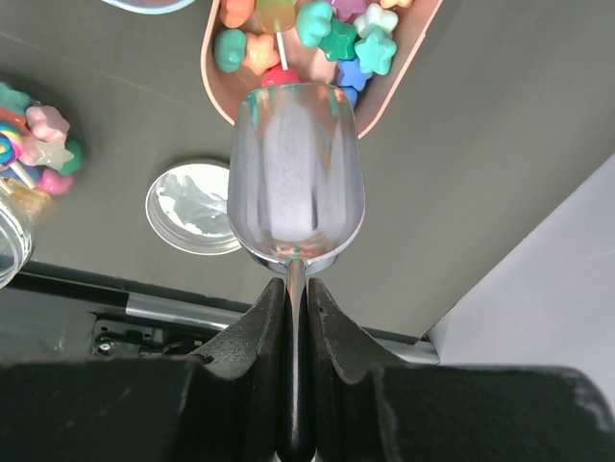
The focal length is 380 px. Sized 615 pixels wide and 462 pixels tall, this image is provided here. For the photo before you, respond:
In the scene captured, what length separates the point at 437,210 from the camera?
1.067 feet

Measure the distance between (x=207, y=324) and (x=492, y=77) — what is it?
33.6cm

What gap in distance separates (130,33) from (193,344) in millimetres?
286

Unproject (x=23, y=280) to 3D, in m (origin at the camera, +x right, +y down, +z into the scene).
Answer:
(-0.255, 0.042, 0.335)

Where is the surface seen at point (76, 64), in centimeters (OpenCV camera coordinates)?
(-13.6, -10.0, 21.9)

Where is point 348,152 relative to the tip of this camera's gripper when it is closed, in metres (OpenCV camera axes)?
(0.019, -0.051, -0.005)

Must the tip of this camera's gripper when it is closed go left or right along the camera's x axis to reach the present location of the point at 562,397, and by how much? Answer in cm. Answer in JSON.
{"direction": "right", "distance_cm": 2.6}

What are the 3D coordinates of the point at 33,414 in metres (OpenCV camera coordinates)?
(-0.023, 0.015, 0.031)

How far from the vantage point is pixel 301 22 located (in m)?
0.200

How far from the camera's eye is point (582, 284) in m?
0.349

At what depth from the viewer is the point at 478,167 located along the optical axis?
30.0 cm

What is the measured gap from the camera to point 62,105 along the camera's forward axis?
0.233 meters

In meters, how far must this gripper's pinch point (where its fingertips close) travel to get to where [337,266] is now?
0.212

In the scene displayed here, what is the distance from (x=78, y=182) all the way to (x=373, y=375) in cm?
29.4

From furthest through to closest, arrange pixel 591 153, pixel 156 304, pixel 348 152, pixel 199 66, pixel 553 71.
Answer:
1. pixel 156 304
2. pixel 591 153
3. pixel 553 71
4. pixel 199 66
5. pixel 348 152

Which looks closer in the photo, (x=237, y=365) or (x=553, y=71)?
(x=237, y=365)

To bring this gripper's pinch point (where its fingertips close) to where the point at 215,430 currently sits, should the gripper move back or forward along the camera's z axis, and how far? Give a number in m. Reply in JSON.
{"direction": "back", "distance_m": 0.103}

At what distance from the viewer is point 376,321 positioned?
0.427 meters

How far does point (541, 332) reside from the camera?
375 millimetres

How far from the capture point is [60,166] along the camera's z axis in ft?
0.766

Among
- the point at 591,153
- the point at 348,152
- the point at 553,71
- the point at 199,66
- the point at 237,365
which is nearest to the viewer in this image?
the point at 237,365

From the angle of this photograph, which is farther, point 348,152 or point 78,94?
point 78,94

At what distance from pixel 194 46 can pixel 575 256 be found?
1.231ft

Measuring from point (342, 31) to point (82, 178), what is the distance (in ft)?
0.673

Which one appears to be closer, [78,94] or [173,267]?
[78,94]

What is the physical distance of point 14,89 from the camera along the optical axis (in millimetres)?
224

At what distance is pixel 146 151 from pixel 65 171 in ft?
0.170
